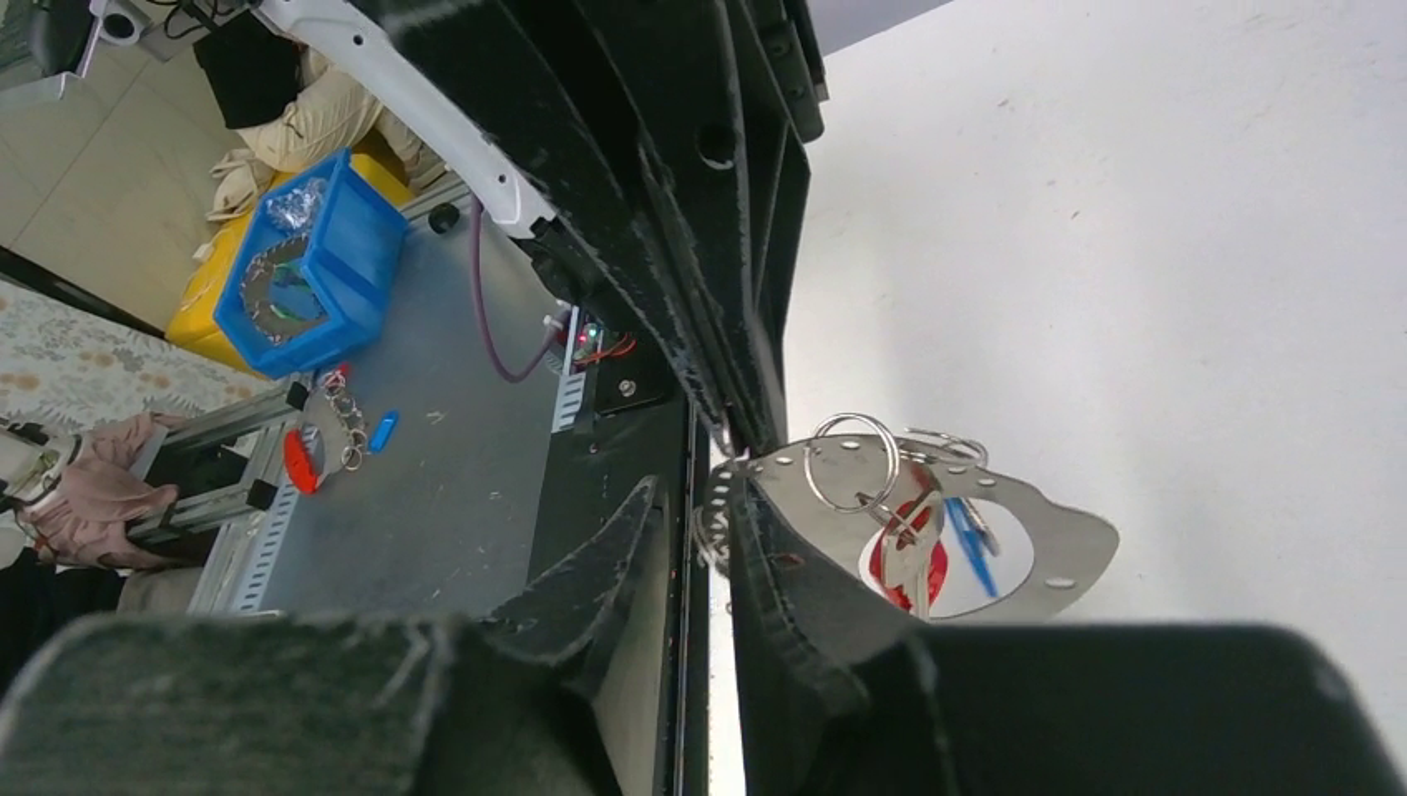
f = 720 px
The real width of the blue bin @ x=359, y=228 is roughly 0.244 m.
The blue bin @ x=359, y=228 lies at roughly 0.839 m from the camera.
